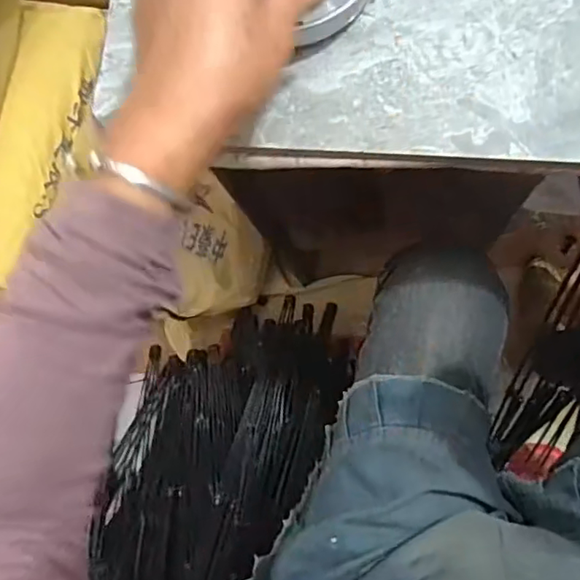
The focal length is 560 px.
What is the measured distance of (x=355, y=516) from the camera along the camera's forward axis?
0.45 m

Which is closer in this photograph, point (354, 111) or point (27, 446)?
point (27, 446)

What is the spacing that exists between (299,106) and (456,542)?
331mm

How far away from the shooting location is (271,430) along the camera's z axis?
96.2 centimetres

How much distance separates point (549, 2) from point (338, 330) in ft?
2.35

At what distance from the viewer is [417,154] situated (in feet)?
1.16

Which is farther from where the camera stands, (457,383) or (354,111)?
(457,383)

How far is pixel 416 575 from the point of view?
0.39 meters

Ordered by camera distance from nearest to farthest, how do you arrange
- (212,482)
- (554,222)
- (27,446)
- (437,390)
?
(27,446) → (437,390) → (212,482) → (554,222)

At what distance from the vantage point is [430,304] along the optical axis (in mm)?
505

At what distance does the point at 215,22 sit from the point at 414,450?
356 millimetres

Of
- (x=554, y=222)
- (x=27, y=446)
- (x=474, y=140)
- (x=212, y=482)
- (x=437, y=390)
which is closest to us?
(x=27, y=446)

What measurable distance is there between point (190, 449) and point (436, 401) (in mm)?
615

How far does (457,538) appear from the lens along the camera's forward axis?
40.7cm

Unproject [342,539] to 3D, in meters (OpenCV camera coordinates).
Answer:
(0.048, 0.200, 0.451)

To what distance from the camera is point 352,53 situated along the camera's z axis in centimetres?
37.2

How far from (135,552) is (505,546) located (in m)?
0.80

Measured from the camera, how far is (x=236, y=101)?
25.8 cm

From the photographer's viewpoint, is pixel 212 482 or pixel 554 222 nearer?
pixel 212 482

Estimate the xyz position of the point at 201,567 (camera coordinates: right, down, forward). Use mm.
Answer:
(-126, 437, 926)

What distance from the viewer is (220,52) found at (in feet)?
0.83

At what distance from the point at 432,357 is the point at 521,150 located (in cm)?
21.5

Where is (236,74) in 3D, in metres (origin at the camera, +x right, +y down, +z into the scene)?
(-0.021, -0.098, 0.255)
